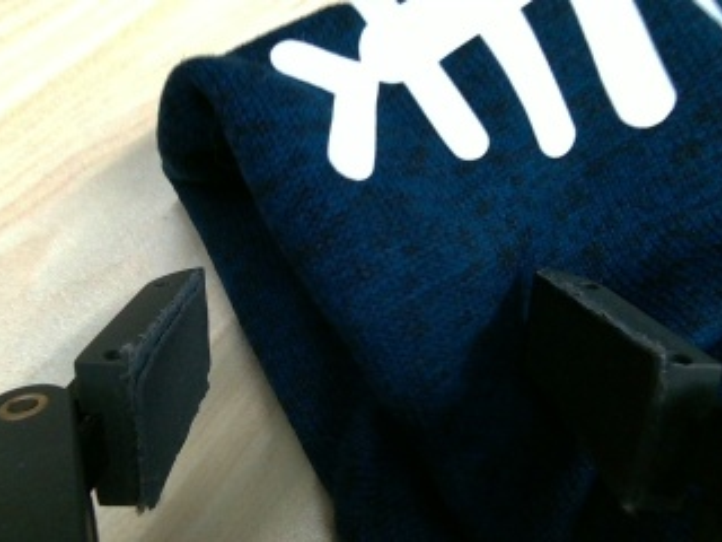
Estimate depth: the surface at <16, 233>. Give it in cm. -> 11.4 cm
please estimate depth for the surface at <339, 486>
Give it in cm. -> 9.4 cm
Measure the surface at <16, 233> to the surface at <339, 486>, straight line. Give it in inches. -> 3.8 in
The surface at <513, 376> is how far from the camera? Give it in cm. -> 10.1 cm
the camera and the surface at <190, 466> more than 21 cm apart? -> no
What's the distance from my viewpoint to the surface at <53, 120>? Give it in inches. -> 4.9 in
